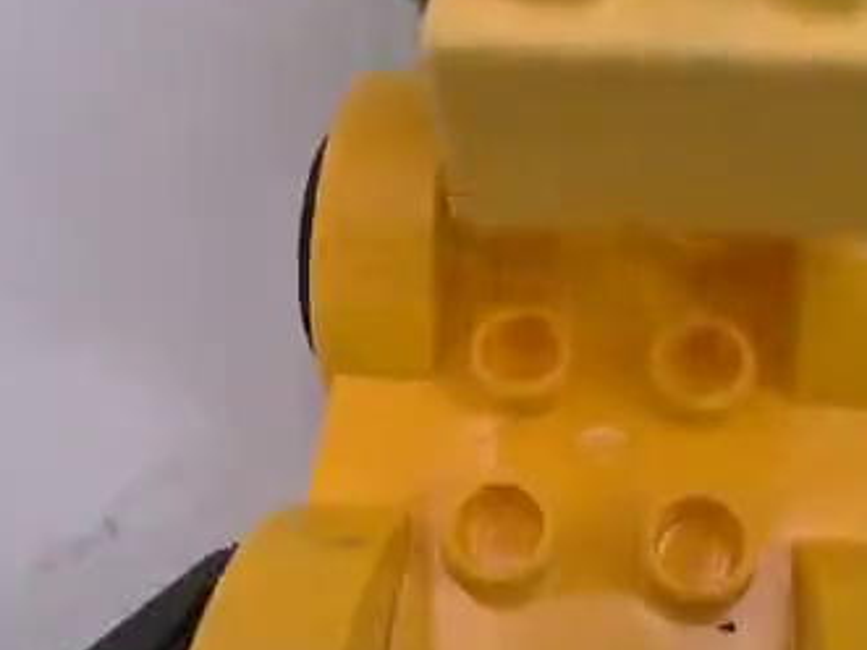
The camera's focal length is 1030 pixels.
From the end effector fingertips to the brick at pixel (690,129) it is 5.0 centimetres.
